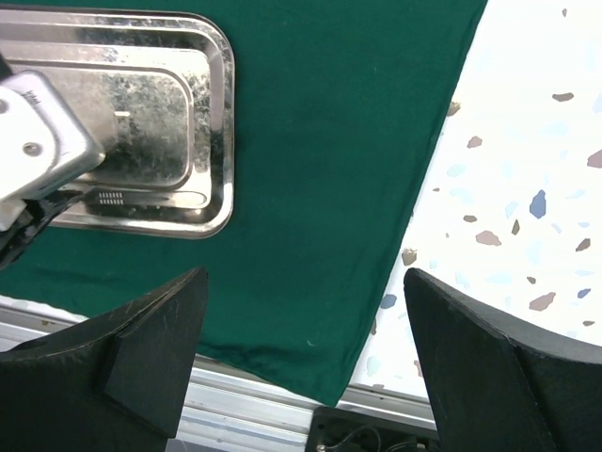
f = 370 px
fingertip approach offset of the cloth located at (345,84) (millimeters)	173
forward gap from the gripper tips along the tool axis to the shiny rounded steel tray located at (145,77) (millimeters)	187
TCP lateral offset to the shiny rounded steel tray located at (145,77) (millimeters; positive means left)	123
